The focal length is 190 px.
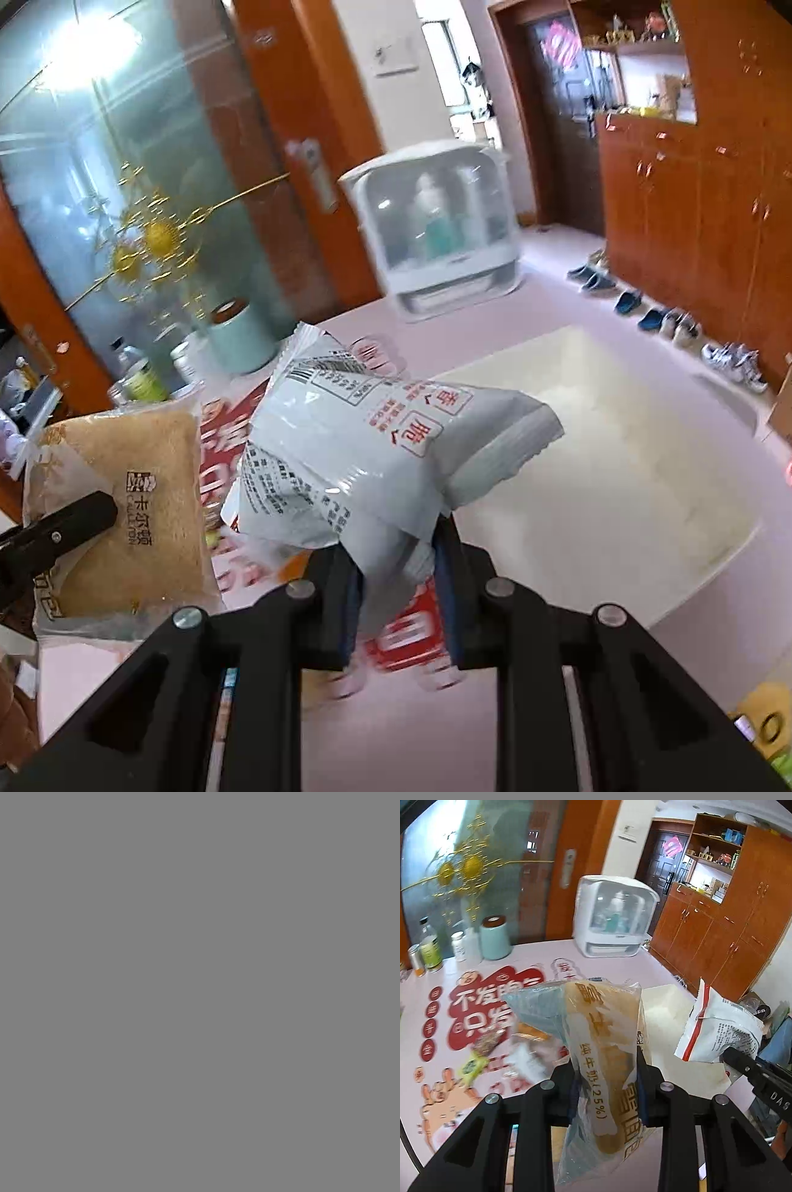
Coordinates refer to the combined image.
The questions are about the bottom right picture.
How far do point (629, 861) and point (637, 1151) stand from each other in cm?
91.1

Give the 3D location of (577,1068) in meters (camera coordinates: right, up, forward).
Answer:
(-0.010, -0.038, 0.093)

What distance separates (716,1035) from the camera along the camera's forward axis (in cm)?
13.8

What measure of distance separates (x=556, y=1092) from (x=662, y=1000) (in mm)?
500

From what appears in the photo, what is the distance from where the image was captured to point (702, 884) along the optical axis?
1675 mm

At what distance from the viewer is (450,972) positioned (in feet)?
1.590

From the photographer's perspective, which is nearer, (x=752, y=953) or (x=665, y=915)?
(x=752, y=953)

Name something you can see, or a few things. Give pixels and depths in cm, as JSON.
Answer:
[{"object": "mint canister", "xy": [495, 939], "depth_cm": 51.7}, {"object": "green packet", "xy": [470, 1066], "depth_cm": 29.0}, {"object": "white cabinet appliance", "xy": [614, 920], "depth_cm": 61.9}]

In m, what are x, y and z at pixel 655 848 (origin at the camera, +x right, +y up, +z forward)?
(0.979, 2.537, 2.290)

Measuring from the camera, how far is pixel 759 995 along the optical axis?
4.502ft

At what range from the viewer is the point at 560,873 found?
1.844ft

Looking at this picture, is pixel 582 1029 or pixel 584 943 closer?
pixel 582 1029

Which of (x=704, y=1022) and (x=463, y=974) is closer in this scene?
(x=704, y=1022)

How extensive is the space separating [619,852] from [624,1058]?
2.486 feet

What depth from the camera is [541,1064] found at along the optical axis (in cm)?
31.3

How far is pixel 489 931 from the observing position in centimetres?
49.4

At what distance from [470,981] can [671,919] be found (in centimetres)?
214.8

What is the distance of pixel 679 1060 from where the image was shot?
413mm
